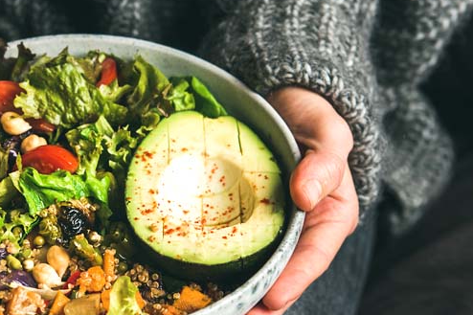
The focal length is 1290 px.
how far away is the avocado half from the camera in this shot Close to 62.6 cm.
how far away is point (140,269) from the camera in this shot The depth is 60.9 cm.
Identify whichever of point (235,109) and point (396,210) lies farther from the camera. Point (396,210), I'd say.
Camera distance of point (29,223)? The camera is 62.6 cm from point (29,223).
how far is it the avocado half at pixel (205,197) to point (140,269) Roughly 5.0 cm in a straight line.
